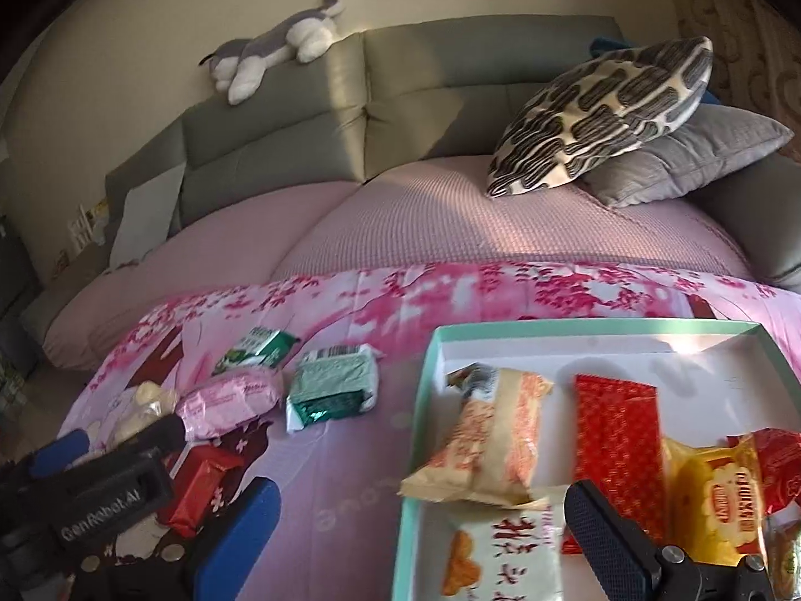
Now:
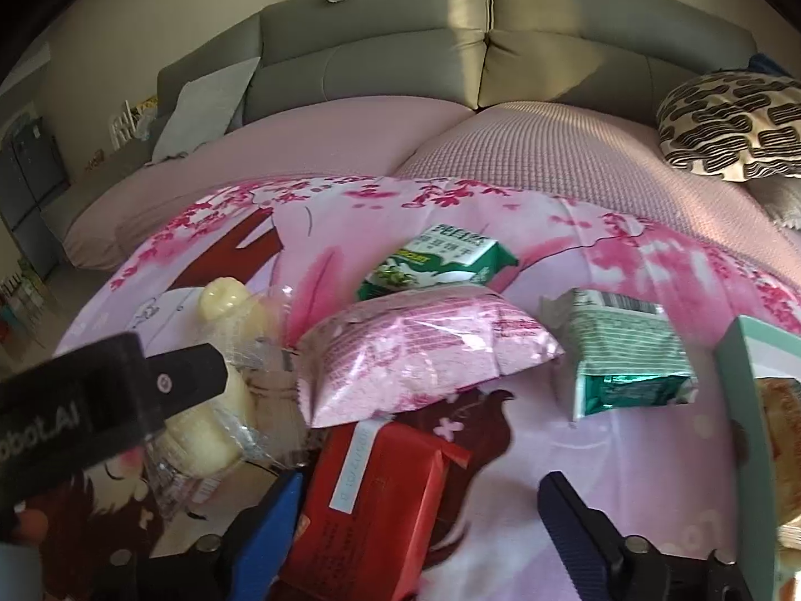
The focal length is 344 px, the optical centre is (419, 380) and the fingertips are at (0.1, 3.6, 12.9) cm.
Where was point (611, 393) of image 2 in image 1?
[309, 411]
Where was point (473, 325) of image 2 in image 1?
[233, 390]
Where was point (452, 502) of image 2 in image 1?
[234, 483]
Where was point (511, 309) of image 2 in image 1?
[253, 379]
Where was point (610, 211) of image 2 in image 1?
[399, 269]
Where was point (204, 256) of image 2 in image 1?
[144, 364]
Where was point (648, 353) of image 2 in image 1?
[331, 382]
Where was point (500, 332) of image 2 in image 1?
[246, 392]
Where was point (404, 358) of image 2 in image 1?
[204, 410]
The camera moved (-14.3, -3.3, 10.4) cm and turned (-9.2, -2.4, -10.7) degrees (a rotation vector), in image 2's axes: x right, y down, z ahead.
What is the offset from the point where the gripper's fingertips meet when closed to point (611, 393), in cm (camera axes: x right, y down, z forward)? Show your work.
In image 1: (309, 411)
Lens distortion: too large to triangulate
Estimated depth ≈ 12.5 cm
Right of the camera ≈ 7.9 cm
Down from the camera ≈ 0.5 cm
From the fingertips = (right, down, depth) - fingertips = (7.9, 0.5, 12.5) - (0.1, 3.6, 12.9) = (7.8, -3.1, -0.4) cm
Between the fingers? no
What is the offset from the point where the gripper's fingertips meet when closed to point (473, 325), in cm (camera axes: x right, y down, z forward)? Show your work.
In image 1: (233, 390)
Lens distortion: too large to triangulate
Estimated depth ≈ 12.2 cm
Right of the camera = (x - centre x) · depth / focal length = (473 - 419) · 12.2 / 344 = 1.9 cm
Down from the camera = (y - centre y) · depth / focal length = (325 - 380) · 12.2 / 344 = -2.0 cm
From the fingertips = (right, down, depth) - fingertips = (1.9, -2.0, 12.2) - (0.1, 3.6, 12.9) = (1.8, -5.6, -0.7) cm
Between the fingers? no
